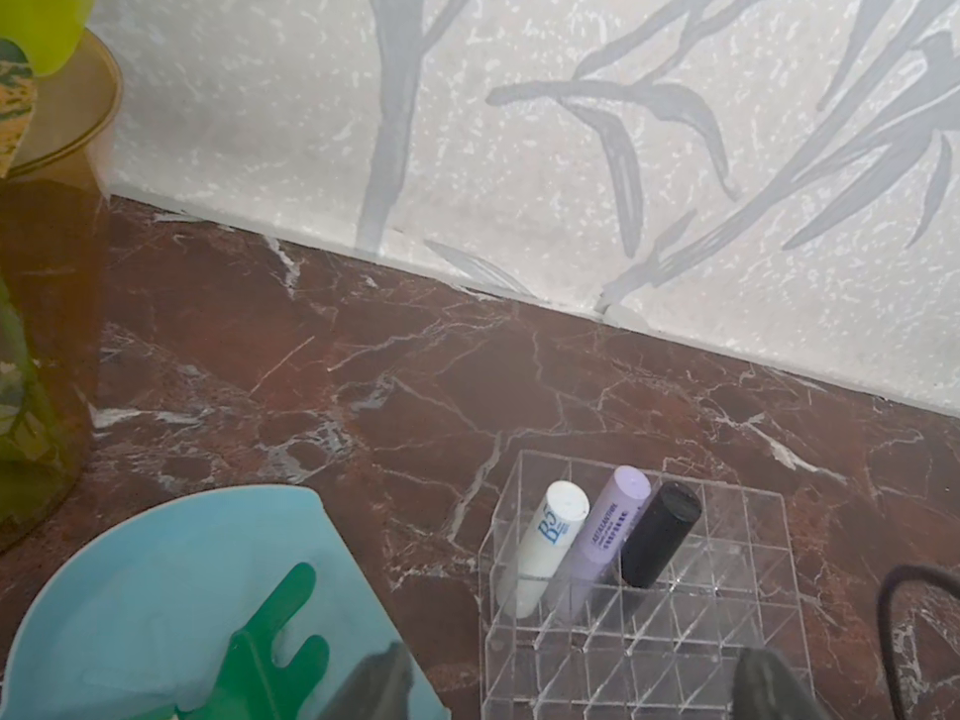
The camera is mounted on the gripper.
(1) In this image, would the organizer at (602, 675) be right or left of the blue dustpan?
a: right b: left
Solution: a
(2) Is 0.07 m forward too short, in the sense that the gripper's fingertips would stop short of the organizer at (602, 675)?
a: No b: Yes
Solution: b
